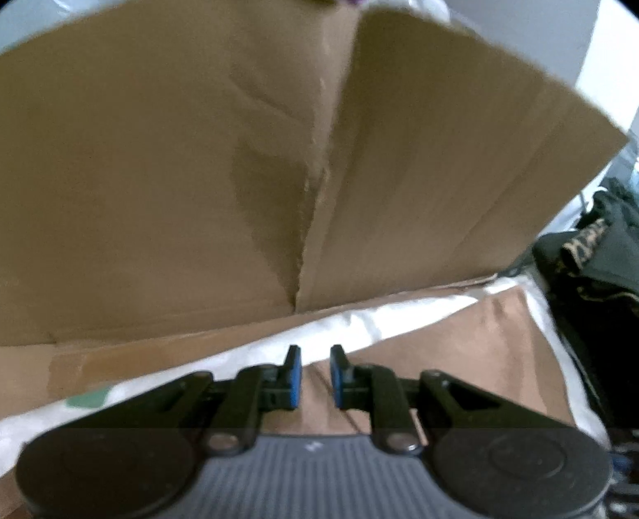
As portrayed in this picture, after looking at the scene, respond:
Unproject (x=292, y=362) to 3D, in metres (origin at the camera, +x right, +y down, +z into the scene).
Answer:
(-0.010, 0.037, 0.106)

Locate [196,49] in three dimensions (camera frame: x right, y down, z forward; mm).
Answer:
(-48, -83, 92)

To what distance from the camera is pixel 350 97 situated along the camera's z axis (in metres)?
0.096

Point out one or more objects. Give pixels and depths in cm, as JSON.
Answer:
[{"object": "tall cardboard wall", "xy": [275, 155], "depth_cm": 13.8}]

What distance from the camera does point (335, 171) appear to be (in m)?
0.125

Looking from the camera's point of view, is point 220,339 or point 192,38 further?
point 220,339

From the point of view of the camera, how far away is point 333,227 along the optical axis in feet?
0.515

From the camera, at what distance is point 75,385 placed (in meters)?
0.155

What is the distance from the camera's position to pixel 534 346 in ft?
0.670

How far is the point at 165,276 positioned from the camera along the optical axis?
0.170 m

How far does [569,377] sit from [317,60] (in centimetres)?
30.6

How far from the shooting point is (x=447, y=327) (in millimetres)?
211

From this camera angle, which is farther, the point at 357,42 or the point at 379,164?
the point at 379,164

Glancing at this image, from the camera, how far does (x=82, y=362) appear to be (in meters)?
0.170

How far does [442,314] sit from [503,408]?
16.5cm

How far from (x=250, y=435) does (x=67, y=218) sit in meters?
0.149

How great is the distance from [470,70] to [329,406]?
183 mm
